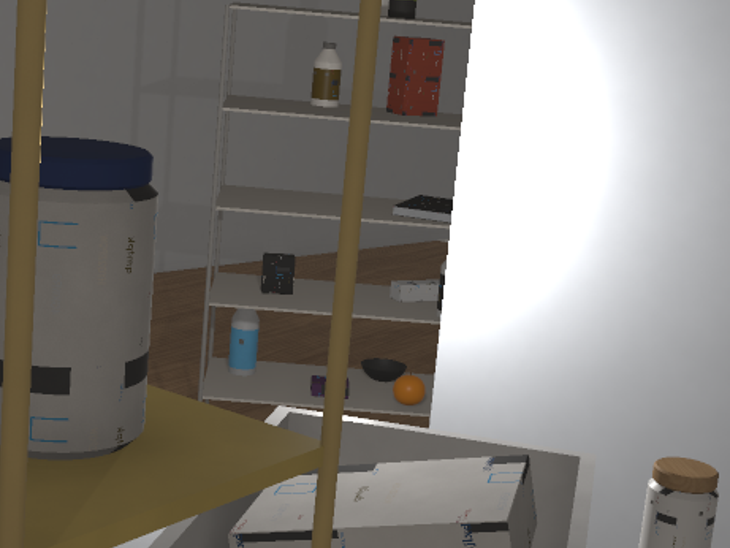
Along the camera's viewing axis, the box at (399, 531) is 1.044m out.
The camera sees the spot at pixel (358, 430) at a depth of 1.293m.
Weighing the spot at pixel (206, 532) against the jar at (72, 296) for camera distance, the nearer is the jar at (72, 296).
